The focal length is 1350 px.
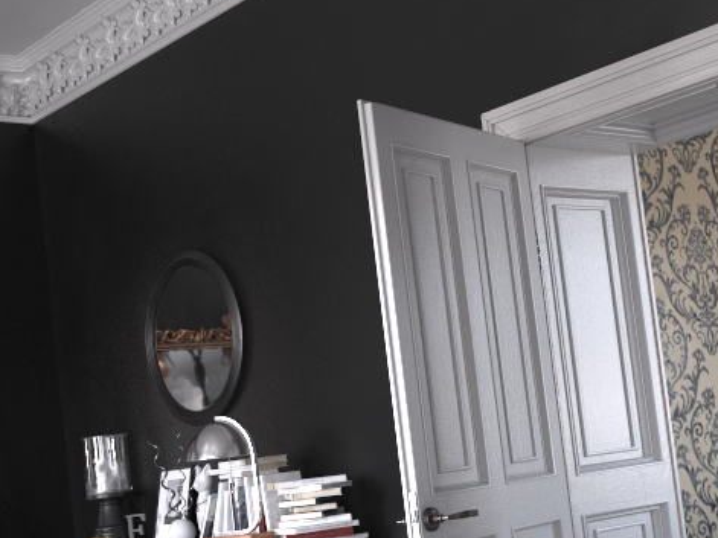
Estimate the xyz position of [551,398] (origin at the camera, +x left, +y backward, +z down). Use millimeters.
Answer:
(-737, -5147, 497)

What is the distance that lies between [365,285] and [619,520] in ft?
5.09

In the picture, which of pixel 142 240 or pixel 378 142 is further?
pixel 142 240

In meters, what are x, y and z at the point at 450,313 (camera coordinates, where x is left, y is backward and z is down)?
(-0.32, -4.68, 0.15)

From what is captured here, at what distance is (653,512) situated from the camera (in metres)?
5.54

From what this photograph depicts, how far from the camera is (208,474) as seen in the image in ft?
21.5

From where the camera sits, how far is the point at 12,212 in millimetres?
8378

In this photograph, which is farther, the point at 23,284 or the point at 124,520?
the point at 23,284

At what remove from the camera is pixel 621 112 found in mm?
5009

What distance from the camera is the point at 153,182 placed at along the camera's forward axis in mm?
7479

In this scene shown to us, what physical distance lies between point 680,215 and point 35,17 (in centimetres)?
417

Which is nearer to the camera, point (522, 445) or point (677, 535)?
point (522, 445)

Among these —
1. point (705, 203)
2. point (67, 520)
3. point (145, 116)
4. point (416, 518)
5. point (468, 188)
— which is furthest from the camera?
point (705, 203)

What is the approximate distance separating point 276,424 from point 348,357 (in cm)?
66

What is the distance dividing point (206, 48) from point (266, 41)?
522 mm

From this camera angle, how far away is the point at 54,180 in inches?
330

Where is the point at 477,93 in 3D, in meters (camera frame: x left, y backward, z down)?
(-0.48, -5.54, -0.71)

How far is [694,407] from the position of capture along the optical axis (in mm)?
8520

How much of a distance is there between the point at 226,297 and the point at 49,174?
2137 mm

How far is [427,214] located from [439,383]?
59 centimetres

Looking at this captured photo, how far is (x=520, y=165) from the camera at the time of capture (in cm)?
527

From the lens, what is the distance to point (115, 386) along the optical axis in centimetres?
782

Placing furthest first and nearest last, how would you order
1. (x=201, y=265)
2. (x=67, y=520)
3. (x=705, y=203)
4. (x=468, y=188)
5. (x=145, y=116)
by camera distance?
(x=705, y=203)
(x=67, y=520)
(x=145, y=116)
(x=201, y=265)
(x=468, y=188)
